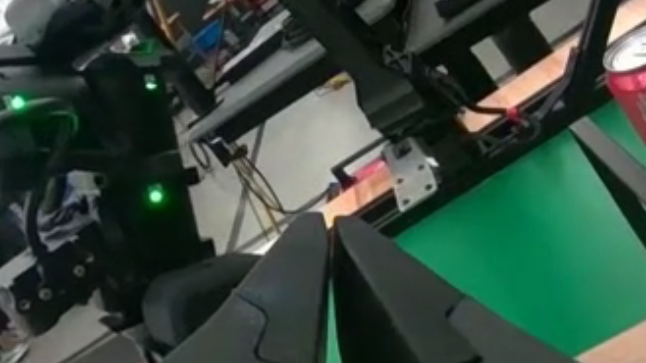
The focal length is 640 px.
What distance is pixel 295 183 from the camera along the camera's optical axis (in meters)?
3.281

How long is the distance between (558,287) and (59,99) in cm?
40.4

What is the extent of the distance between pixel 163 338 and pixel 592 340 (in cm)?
31.7

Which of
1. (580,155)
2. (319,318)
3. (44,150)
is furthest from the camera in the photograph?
(580,155)

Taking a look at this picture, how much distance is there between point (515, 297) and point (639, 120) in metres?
0.170

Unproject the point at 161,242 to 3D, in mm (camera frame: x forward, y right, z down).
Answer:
(331, -85, 32)

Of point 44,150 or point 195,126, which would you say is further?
point 195,126

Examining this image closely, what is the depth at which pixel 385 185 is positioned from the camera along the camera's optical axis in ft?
2.678

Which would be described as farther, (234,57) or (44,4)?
(234,57)

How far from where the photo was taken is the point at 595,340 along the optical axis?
0.464 metres

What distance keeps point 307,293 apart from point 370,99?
0.594m

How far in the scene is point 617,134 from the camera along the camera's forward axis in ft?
2.044

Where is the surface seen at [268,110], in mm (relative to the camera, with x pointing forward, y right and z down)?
(1141, -102, -129)

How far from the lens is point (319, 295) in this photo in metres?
0.075

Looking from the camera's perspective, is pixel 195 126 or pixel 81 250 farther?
pixel 195 126

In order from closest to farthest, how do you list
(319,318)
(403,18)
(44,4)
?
(319,318)
(44,4)
(403,18)

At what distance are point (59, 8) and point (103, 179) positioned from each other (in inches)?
3.55

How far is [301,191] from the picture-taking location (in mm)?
3163

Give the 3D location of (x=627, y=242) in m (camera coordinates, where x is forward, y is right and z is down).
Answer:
(0.514, 0.233, 0.046)

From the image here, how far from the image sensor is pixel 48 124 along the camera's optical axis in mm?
286

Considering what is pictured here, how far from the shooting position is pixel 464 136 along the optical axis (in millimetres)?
719

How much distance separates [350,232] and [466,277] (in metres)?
0.529

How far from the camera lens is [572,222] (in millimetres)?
571
